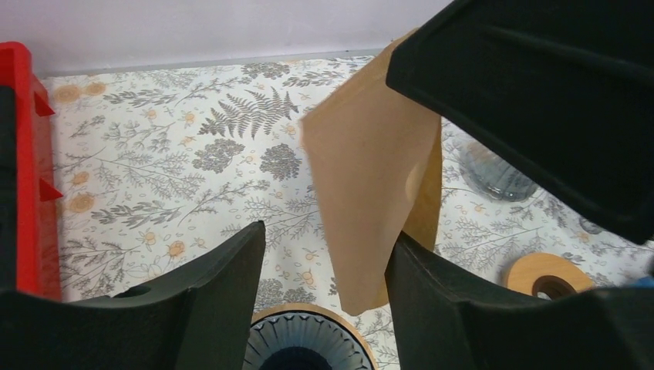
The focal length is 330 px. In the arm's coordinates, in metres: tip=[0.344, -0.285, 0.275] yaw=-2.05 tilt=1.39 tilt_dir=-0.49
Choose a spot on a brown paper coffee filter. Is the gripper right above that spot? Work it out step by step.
Brown paper coffee filter: pixel (371, 177)
Spot straight below the gripper: (303, 318)
Gap right in the image ≈ 0.017 m
Gap up in the image ≈ 0.015 m
Image right, in the arm's axes = (cos(yaw), sin(yaw)) = (cos(-2.05), sin(-2.05)) = (-0.461, -0.887)
Image up, in the arm's axes = (-sin(yaw), cos(yaw)) = (0.887, -0.461)
Move = gap right · image right + gap up · image up = 0.017 · (-0.461, -0.887) + 0.015 · (0.887, -0.461) = (0.005, -0.022) m
Goal = tip + move = (0.344, -0.285) + (0.005, -0.022) = (0.349, -0.307) m
Length of the move = √(0.005² + (-0.022)²) = 0.023 m
Lined up (within 0.02 m)? 0.023 ≥ 0.02, so no
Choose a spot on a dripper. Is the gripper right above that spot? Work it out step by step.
Dripper: pixel (304, 343)
Spot straight below the gripper: (303, 318)
Gap right in the image ≈ -0.003 m
Gap up in the image ≈ -0.038 m
Image right, in the arm's axes = (cos(yaw), sin(yaw)) = (cos(-2.05), sin(-2.05)) = (-0.461, -0.887)
Image up, in the arm's axes = (-sin(yaw), cos(yaw)) = (0.887, -0.461)
Move = gap right · image right + gap up · image up = -0.003 · (-0.461, -0.887) + (-0.038) · (0.887, -0.461) = (-0.032, 0.020) m
Goal = tip + move = (0.344, -0.285) + (-0.032, 0.020) = (0.312, -0.265) m
Length of the move = √((-0.032)² + 0.020²) = 0.038 m
Lined up (within 0.02 m)? 0.038 ≥ 0.02, so no
